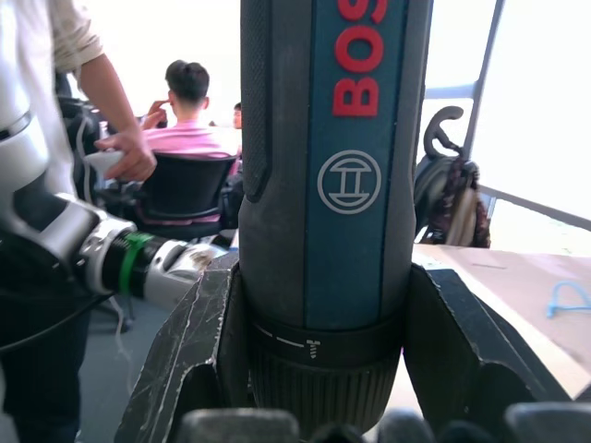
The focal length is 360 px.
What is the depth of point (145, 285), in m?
0.31
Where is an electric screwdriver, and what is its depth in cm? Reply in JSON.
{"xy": [333, 69], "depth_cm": 6.0}
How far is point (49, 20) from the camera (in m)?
0.65
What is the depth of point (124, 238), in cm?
31.7
